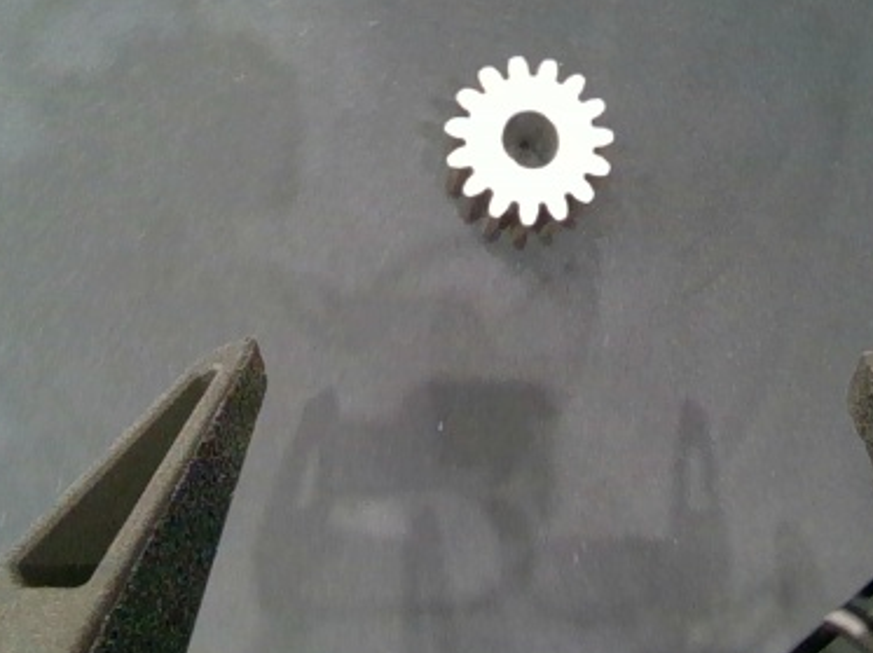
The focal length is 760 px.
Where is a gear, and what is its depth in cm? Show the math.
Location: (527, 160)
Opposite edges: (462, 192), (581, 100)
Size in pixels = √((581 - 462)² + (192 - 100)²) = 150 px
True size ≈ 3.9 cm
Depth = focal length × true size / size in pixels = 760 × 3.9 / 150 = 19.8 cm
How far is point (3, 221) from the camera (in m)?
0.200
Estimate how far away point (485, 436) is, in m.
0.215
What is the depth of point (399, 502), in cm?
21.1
